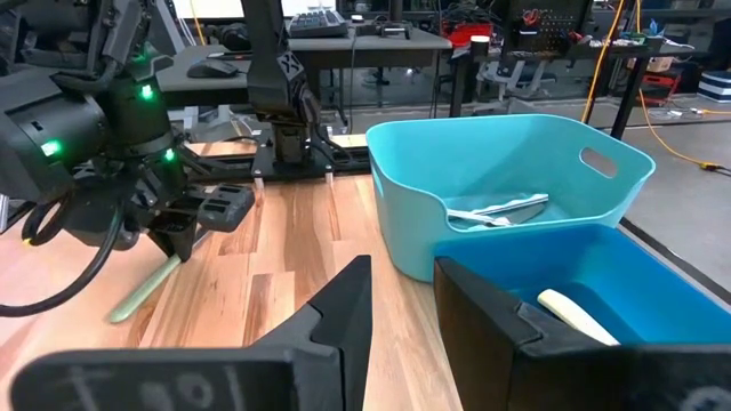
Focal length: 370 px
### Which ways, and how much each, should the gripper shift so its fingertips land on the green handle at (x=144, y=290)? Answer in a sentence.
Seen from the gripper's frame, the fingertips reach the green handle at (x=144, y=290) by moving 0.241 meters to the left, 0.156 meters down and 0.221 meters forward.

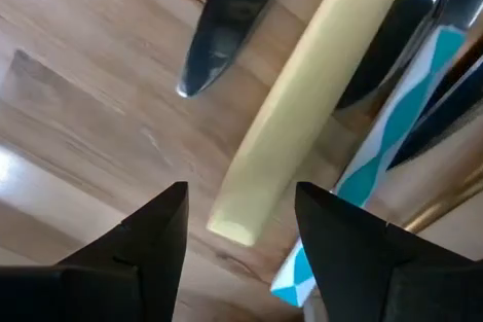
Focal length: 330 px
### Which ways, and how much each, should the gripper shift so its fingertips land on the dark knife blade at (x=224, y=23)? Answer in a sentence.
Seen from the gripper's frame, the fingertips reach the dark knife blade at (x=224, y=23) by moving 0.008 meters to the left, 0.054 meters up and 0.002 meters back.

